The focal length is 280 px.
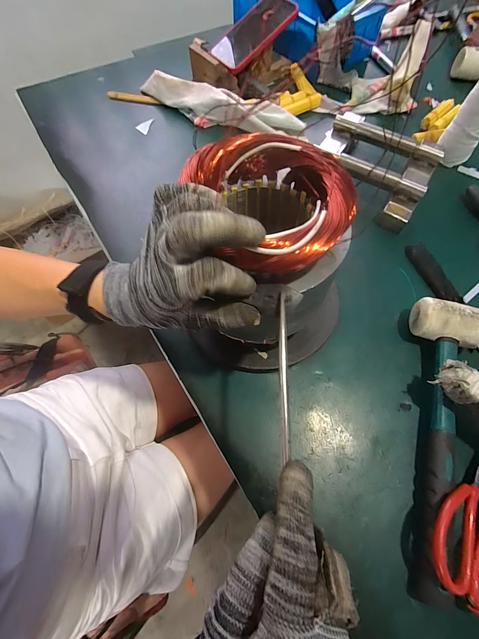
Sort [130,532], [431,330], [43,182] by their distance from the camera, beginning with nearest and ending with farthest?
[431,330]
[130,532]
[43,182]

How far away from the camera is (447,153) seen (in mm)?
464

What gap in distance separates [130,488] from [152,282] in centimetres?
36.3

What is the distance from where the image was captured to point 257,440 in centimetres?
29.3

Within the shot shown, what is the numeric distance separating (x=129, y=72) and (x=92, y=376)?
603 millimetres

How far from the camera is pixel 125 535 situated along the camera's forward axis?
1.197 ft

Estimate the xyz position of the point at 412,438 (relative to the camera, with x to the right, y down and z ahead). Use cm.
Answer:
(18.4, 12.6, 28.8)

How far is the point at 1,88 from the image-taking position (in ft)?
2.801

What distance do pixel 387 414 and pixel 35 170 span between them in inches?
50.45

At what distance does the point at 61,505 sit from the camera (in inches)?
12.34

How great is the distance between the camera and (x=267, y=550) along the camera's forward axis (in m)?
0.143

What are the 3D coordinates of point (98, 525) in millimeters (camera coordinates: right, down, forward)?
(-183, 269, 359)

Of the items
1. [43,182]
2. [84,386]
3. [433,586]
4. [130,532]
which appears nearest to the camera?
[433,586]

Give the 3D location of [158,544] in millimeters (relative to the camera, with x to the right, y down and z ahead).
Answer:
(-110, 310, 377)

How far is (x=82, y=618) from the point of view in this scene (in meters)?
0.331

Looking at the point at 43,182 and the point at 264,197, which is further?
the point at 43,182

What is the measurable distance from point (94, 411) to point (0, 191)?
994mm

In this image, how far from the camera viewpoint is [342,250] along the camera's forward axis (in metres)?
0.226

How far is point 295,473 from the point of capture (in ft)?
0.501

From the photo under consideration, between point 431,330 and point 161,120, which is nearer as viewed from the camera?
point 431,330

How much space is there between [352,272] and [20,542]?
1.587 feet

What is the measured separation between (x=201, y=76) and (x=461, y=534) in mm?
729

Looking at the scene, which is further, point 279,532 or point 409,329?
point 409,329
